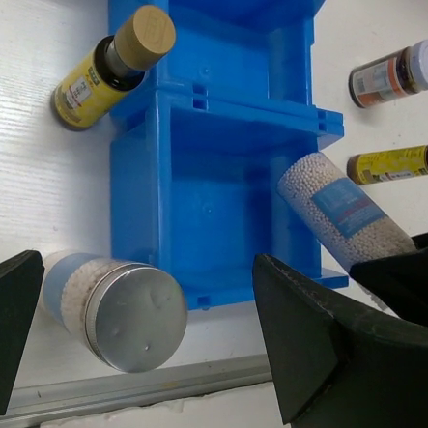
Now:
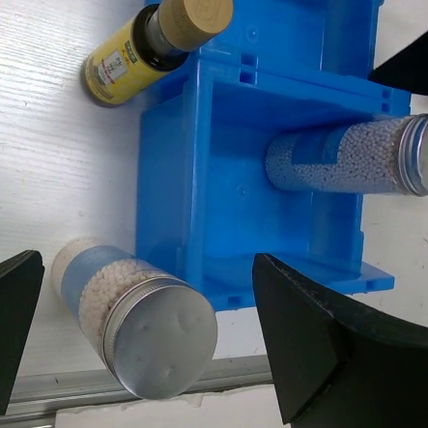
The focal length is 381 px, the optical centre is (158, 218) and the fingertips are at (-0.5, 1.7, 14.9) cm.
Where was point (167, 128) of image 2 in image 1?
[133, 149]
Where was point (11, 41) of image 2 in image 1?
out of view
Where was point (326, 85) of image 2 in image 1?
[269, 109]
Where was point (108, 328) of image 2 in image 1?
[89, 310]
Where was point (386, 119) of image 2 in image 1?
[324, 136]
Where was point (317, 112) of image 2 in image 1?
[266, 134]
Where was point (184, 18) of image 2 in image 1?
[135, 42]
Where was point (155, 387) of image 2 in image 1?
[134, 362]
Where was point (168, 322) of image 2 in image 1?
[142, 298]
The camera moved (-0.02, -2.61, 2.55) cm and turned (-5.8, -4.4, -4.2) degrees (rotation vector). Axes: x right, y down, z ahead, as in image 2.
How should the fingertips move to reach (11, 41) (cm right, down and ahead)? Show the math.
Match in image 1: out of view, so can't triangulate
Depth by eye ≈ 27.4 cm
Right of the camera ≈ -10.8 cm
Down from the camera ≈ -12.9 cm
From the fingertips = (right, down, depth) - fingertips = (-10.8, -12.9, 27.4) - (-0.5, 1.7, 14.9) = (-10.3, -14.6, 12.5) cm
Between the fingers? no
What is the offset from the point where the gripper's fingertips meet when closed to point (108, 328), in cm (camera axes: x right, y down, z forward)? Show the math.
Match in image 1: (89, 310)
Lens distortion: small
With the camera's turn undone = (89, 310) rotated by (5.8, 4.4, 4.2) degrees = (115, 265)
Parallax in y = 265 - 328 = -63 px
Pixels from centre = 265 - 218 = 47 px
Depth = (focal length * move down - pixels from centre * move ahead) / parallax = (381 * (-2.61) - 47 * 2.55) / (-63) = (-994.41 - 119.85) / (-63) = -1114.26 / (-63) = 17.7 cm
Right of the camera = (x - centre x) * depth / focal length = (108 - 158) * 17.7 / 381 = -2.3 cm
Down from the camera = (y - centre y) * depth / focal length = (328 - 218) * 17.7 / 381 = 5.1 cm
From the fingertips = (right, down, depth) - fingertips = (-2.3, 5.1, 17.7) - (-0.5, 1.7, 14.9) = (-1.8, 3.4, 2.8) cm
Between the fingers? no
